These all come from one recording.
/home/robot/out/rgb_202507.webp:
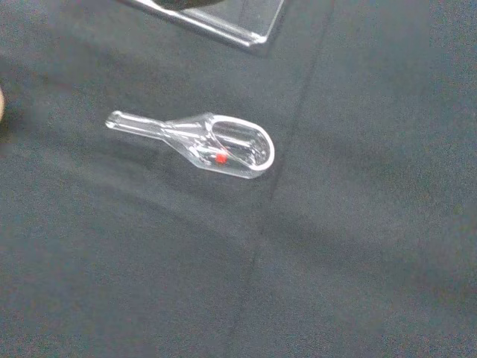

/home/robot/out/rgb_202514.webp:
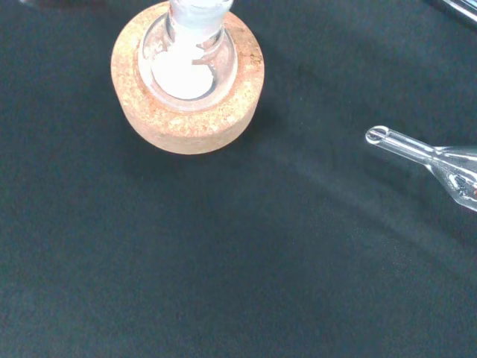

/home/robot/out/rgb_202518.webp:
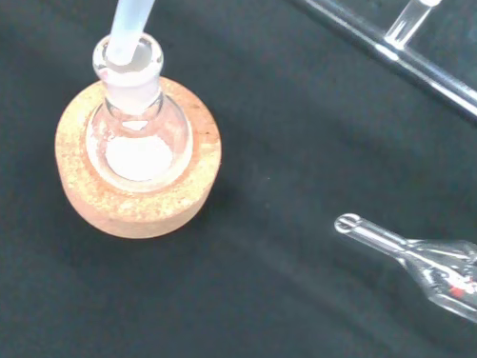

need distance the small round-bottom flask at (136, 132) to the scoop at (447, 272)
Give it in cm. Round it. 17
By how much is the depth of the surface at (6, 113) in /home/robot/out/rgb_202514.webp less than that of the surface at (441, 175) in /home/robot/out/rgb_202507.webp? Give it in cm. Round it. 9
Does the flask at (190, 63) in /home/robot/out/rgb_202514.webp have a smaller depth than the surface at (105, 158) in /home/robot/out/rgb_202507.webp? Yes.
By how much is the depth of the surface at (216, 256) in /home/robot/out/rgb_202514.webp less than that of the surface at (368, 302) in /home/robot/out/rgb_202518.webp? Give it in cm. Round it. 6
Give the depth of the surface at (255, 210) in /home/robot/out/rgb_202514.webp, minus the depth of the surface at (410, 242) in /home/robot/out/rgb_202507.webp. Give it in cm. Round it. -6
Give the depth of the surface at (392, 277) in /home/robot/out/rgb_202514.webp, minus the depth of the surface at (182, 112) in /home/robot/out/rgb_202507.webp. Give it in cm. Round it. -7
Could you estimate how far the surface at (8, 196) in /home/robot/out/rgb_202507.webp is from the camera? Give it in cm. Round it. 26
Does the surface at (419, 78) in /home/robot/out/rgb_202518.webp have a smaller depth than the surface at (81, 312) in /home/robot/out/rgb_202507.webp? No.
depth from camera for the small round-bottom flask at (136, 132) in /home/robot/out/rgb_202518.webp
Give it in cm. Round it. 25
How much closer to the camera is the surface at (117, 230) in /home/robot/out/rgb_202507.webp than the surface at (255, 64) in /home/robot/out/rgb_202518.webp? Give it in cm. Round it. 7
